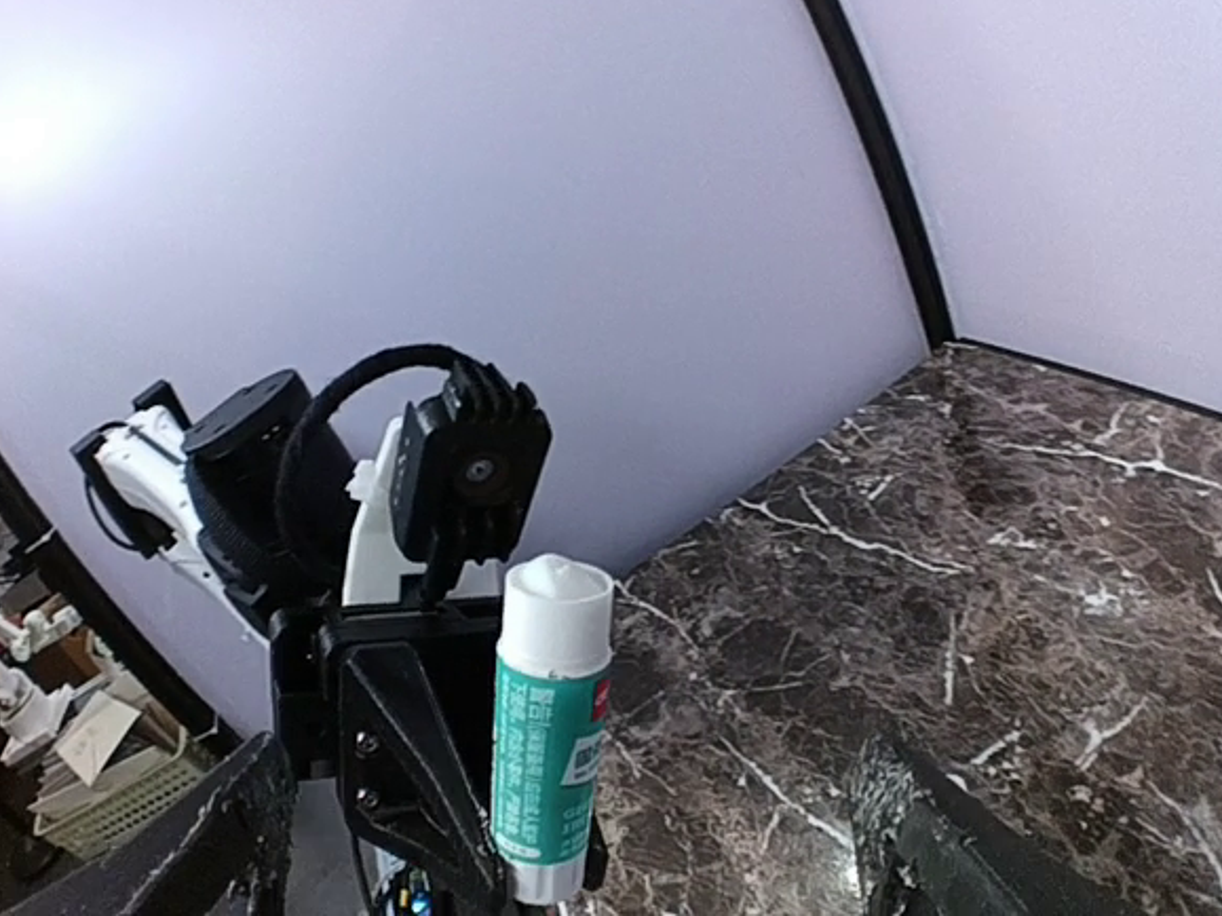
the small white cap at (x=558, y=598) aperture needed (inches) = 0.8
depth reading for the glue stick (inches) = 5.2
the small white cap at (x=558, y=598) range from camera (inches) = 5.2
